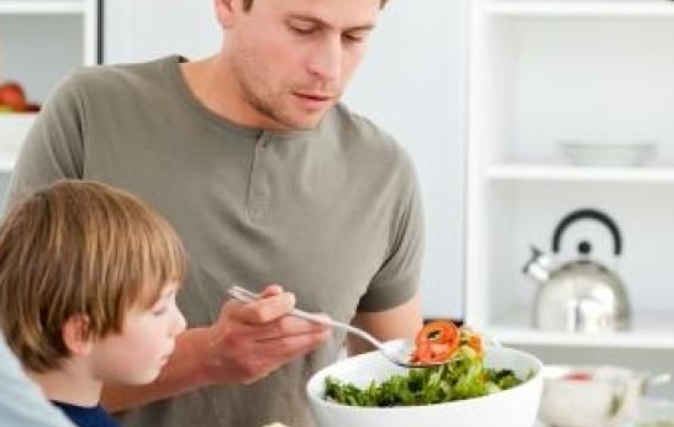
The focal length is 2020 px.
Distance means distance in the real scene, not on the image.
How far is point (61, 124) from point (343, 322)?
17.9 inches

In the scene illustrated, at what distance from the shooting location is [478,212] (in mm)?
4415

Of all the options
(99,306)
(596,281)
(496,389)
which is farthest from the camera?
(596,281)

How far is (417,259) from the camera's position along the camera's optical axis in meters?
2.78

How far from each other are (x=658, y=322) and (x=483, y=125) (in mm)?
610

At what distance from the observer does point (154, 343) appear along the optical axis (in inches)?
78.2

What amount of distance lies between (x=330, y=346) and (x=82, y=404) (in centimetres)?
68

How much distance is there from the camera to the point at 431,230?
4425 millimetres

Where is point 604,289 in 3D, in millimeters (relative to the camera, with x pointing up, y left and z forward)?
(-163, -574, 4350)

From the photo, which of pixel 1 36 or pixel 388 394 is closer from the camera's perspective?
pixel 388 394

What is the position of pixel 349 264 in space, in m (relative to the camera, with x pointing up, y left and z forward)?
(-0.07, -0.02, 2.61)

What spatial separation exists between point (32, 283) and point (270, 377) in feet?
2.23

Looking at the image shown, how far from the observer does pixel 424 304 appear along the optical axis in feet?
14.5

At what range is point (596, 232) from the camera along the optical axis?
4821 millimetres

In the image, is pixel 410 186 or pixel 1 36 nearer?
pixel 410 186

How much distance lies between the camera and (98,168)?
257 centimetres

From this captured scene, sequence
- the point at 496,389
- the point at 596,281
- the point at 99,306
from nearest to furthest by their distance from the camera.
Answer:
the point at 99,306 → the point at 496,389 → the point at 596,281

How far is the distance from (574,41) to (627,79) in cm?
15

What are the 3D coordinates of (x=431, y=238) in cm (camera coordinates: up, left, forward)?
(-6, -21, 442)

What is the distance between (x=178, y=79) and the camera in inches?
104

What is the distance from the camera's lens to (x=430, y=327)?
248cm

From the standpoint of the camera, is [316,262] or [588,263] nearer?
[316,262]

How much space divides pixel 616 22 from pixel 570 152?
1.48 feet
